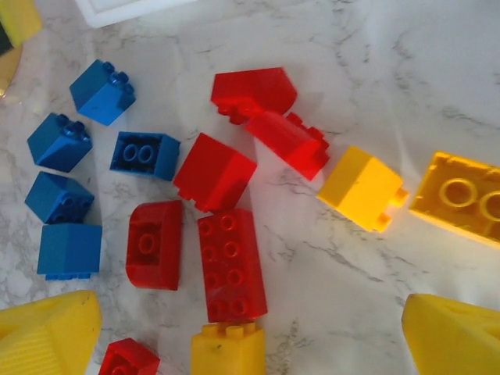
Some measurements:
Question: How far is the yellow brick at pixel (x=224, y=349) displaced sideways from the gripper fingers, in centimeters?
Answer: Left 1.4 cm.

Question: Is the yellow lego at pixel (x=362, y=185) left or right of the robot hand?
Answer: Right.

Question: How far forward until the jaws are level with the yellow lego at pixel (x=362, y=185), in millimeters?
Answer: Approx. 68 mm.

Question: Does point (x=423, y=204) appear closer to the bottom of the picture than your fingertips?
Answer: No.

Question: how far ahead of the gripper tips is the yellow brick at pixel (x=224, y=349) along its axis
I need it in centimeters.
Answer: Approx. 4.1 cm.

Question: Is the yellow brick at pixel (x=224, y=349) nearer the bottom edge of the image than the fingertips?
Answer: Yes.

